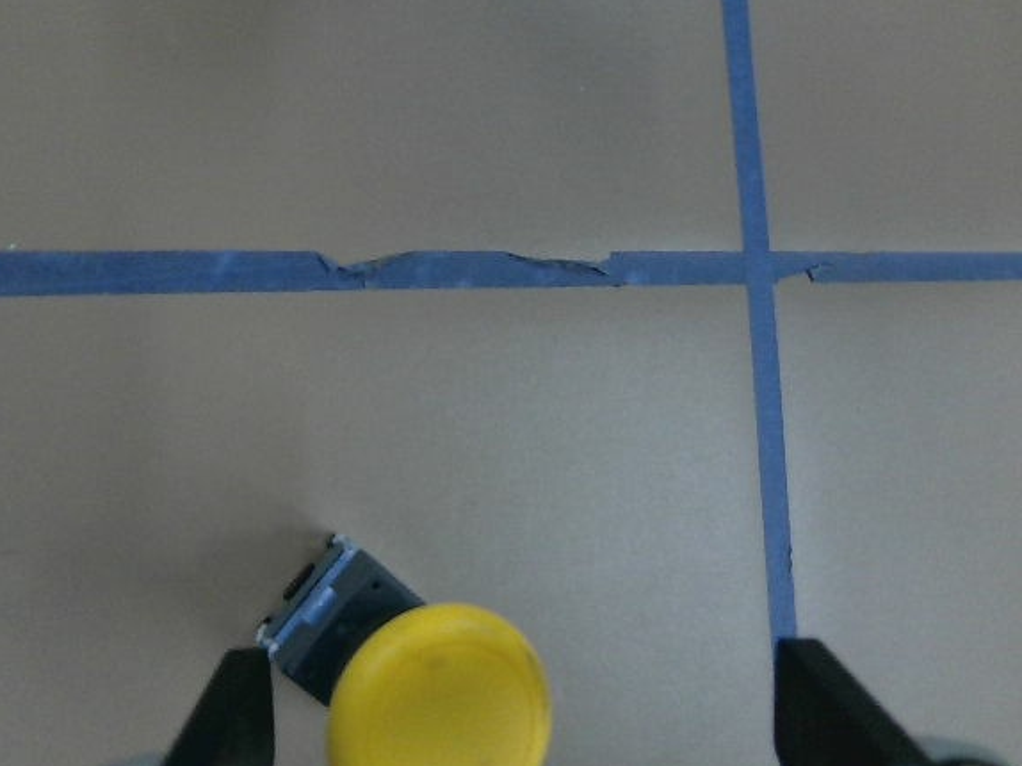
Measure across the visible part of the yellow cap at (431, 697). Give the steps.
True span ≈ 4.3 cm
Opposite edges: (333, 697), (549, 697)
Apparent span = 549 − 333 = 216 px
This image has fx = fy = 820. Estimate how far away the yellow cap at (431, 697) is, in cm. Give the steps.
Depth = focal length × true span / apparent span = 820 × 4.3 / 216 = 16.3 cm
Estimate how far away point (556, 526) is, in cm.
22.3
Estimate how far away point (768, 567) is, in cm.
24.7
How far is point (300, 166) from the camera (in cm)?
20.4
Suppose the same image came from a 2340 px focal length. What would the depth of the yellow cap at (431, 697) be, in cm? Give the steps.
Depth = focal length × true span / apparent span = 2340 × 4.3 / 216 = 46.6 cm
